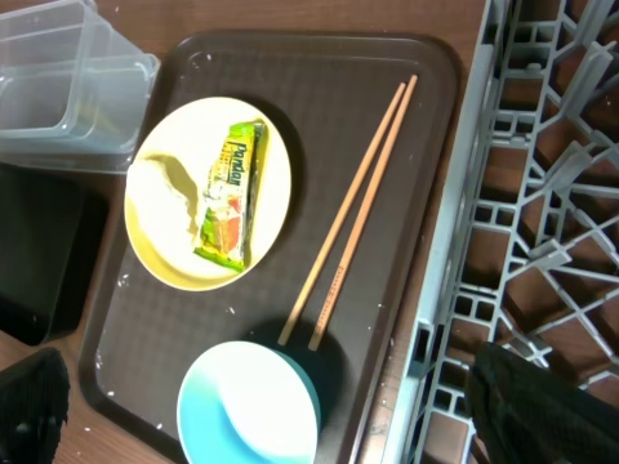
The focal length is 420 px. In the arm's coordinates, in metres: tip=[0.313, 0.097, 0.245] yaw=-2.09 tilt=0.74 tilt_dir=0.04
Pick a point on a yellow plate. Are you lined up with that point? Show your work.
Yellow plate: pixel (188, 135)
Spot straight below the gripper: (406, 331)
Gap right in the image ≈ -0.200 m
Gap up in the image ≈ 0.190 m
Image right, in the arm's axes = (cos(yaw), sin(yaw)) = (cos(-2.09), sin(-2.09)) = (-0.496, -0.868)
Image up, in the arm's axes = (-sin(yaw), cos(yaw)) = (0.868, -0.496)
Move = gap right × image right + gap up × image up = -0.200 × (-0.496, -0.868) + 0.190 × (0.868, -0.496) = (0.264, 0.079) m
Target = tip + move = (0.313, 0.097) + (0.264, 0.079) = (0.577, 0.176) m
Length of the move = √(0.264² + 0.079²) = 0.276 m
Lined up (within 0.02 m)? 0.276 ≥ 0.02, so no
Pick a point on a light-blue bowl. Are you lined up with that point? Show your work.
Light-blue bowl: pixel (248, 398)
Spot straight below the gripper: (406, 331)
Gap right in the image ≈ -0.132 m
Gap up in the image ≈ -0.061 m
Image right, in the arm's axes = (cos(yaw), sin(yaw)) = (cos(-2.09), sin(-2.09)) = (-0.496, -0.868)
Image up, in the arm's axes = (-sin(yaw), cos(yaw)) = (0.868, -0.496)
Move = gap right × image right + gap up × image up = -0.132 × (-0.496, -0.868) + (-0.061) × (0.868, -0.496) = (0.013, 0.145) m
Target = tip + move = (0.313, 0.097) + (0.013, 0.145) = (0.326, 0.242) m
Length of the move = √(0.013² + 0.145²) = 0.146 m
Lined up (within 0.02 m)? 0.146 ≥ 0.02, so no
